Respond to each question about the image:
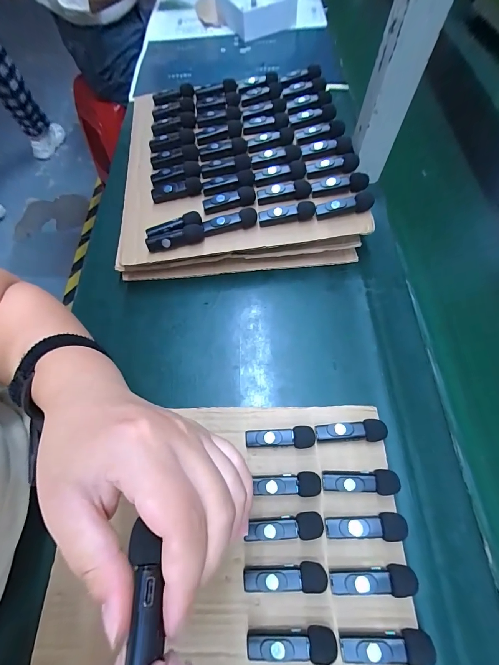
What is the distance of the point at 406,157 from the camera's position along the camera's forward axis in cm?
41.6

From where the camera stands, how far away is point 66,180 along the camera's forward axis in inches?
61.03

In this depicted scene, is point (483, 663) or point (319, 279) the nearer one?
point (483, 663)

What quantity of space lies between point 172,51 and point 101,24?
1.142ft

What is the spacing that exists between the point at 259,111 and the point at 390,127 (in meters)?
0.183

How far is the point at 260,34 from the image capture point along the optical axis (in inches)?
24.42

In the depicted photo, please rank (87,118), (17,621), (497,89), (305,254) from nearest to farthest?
(17,621)
(305,254)
(497,89)
(87,118)

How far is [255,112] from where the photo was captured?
43.2cm

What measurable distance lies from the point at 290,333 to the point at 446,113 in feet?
1.363

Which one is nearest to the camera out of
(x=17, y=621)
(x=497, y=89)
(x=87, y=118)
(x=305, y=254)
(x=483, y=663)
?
(x=483, y=663)

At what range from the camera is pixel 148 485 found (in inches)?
4.90

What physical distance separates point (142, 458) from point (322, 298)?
283 millimetres

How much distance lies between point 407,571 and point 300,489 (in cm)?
9.5

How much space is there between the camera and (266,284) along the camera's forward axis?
0.379m

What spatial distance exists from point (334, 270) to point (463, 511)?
272mm

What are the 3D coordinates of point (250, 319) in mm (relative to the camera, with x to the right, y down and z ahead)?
(1, -15, 359)

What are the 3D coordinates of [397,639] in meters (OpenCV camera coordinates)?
(0.106, 0.221, 0.219)

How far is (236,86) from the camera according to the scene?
0.454m

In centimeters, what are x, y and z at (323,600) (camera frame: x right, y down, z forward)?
(5.8, 21.2, 24.1)

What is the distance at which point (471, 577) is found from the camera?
0.242 m

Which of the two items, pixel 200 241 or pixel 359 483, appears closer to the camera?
pixel 359 483

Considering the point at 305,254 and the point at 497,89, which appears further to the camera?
the point at 497,89

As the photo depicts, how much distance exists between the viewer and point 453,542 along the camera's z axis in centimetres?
25.3
